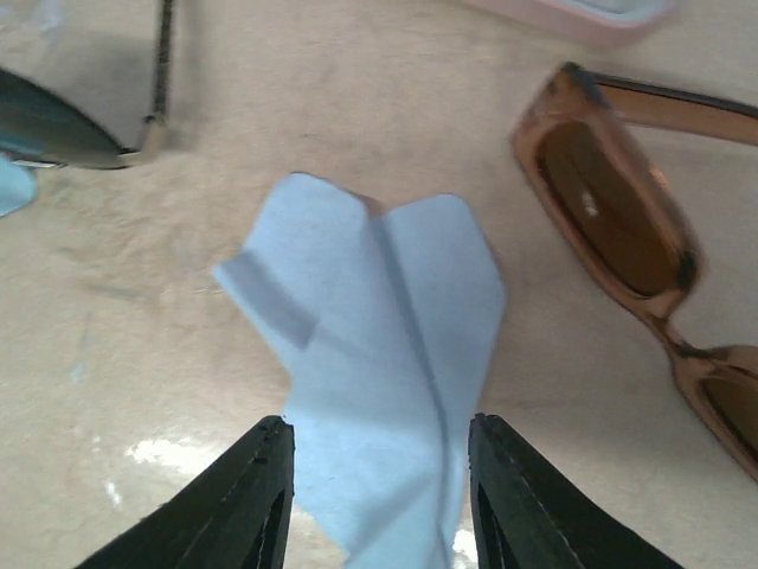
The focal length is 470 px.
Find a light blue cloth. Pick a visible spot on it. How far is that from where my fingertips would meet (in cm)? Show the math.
Where the fingertips would meet: at (382, 443), depth ≈ 9.6 cm
Light blue cloth: at (380, 311), depth ≈ 15.0 cm
Forward = object depth - fingertip depth = 15.0 - 9.6 = 5.4 cm
Right of the fingertips ≈ 0.0 cm
Down from the fingertips ≈ -2.4 cm
Straight-line distance = sqrt(forward^2 + right^2 + down^2) = sqrt(5.4^2 + 0.0^2 + (-2.4)^2) = 5.9 cm
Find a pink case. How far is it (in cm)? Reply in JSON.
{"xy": [590, 24], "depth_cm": 13.2}
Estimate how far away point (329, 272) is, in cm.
15.3
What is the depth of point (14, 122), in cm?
13.0
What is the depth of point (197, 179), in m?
0.161
